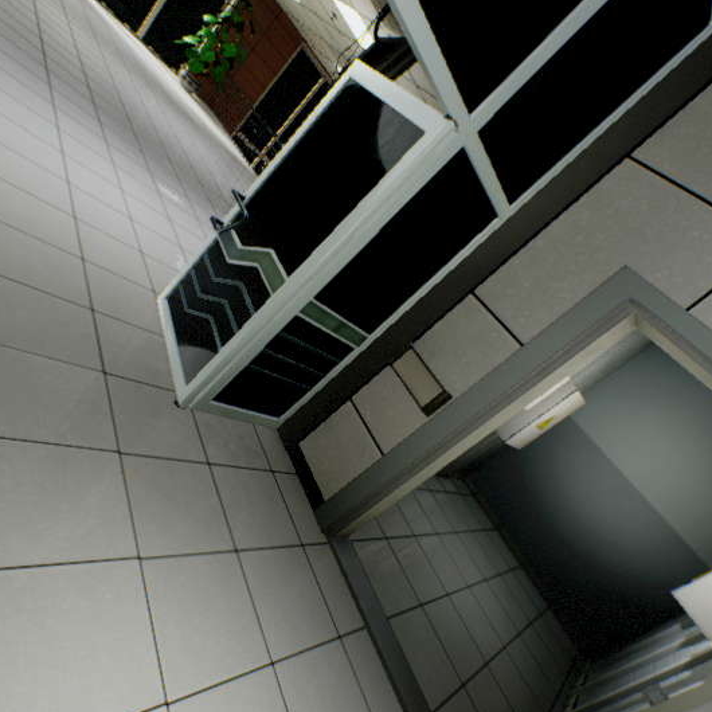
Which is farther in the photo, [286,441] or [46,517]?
[286,441]

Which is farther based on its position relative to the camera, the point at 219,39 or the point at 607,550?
the point at 219,39

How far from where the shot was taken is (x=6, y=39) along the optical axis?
4.35m

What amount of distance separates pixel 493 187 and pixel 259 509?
2.14 m

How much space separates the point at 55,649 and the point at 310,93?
54.0 feet

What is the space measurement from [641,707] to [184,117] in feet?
35.4

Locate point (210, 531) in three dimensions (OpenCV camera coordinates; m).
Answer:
(-0.69, 0.83, 1.94)

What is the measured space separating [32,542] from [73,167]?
3285 millimetres

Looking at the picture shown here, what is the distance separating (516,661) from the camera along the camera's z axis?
3.39 metres

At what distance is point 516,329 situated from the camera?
2.38 metres

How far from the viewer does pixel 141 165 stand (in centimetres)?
482

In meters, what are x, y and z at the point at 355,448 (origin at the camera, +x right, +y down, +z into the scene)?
(-0.01, 0.59, 2.69)

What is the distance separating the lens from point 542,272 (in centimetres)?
241

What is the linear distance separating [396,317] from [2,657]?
7.67ft

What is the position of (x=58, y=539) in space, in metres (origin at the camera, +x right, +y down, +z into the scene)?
(-1.04, 0.64, 1.41)

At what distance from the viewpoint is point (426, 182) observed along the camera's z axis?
211 cm

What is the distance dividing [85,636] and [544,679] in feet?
12.6

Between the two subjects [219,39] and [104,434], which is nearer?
[104,434]

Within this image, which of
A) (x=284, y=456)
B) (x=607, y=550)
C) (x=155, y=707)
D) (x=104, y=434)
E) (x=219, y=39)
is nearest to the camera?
(x=155, y=707)

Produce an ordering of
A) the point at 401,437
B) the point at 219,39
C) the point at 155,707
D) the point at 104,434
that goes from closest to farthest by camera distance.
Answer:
the point at 155,707, the point at 104,434, the point at 401,437, the point at 219,39

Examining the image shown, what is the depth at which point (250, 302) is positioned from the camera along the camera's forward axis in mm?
2345

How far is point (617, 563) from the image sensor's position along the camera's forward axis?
480 cm

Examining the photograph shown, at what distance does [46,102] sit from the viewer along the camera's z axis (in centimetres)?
401
